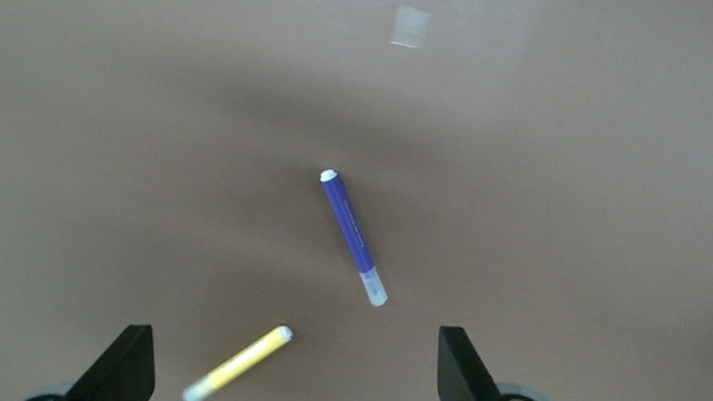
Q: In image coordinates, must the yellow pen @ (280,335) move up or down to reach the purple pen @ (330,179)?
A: up
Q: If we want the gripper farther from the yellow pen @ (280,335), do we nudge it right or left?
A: right
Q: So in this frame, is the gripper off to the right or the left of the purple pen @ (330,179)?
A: left
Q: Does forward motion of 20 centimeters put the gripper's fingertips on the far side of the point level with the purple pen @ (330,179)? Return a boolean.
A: false
